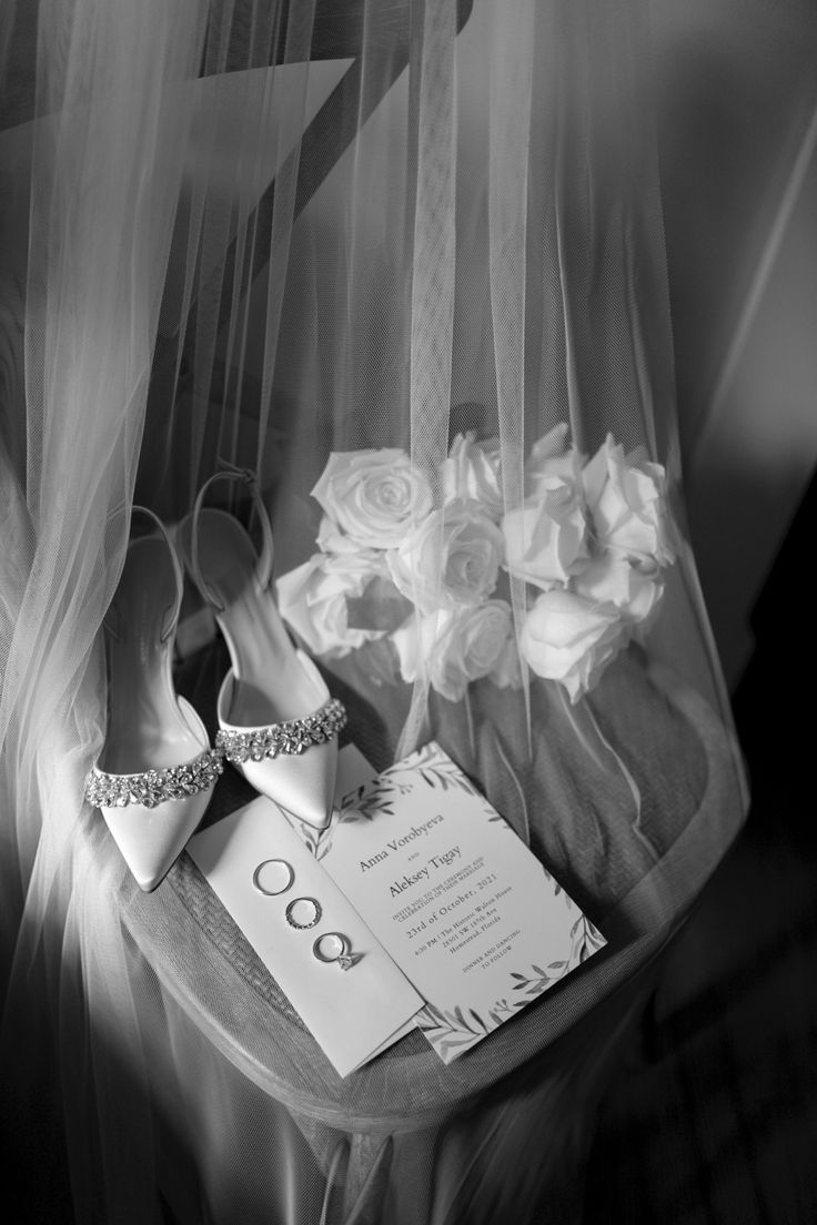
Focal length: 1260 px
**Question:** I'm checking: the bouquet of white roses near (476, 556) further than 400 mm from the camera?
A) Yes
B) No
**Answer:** A) Yes

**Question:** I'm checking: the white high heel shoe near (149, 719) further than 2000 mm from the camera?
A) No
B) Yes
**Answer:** A) No

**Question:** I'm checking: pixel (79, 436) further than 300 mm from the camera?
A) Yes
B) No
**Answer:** A) Yes

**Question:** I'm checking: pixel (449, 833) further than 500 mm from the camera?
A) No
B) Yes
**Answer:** B) Yes

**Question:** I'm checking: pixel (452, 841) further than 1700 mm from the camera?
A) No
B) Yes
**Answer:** A) No

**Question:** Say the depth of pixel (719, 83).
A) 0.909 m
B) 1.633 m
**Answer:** A) 0.909 m

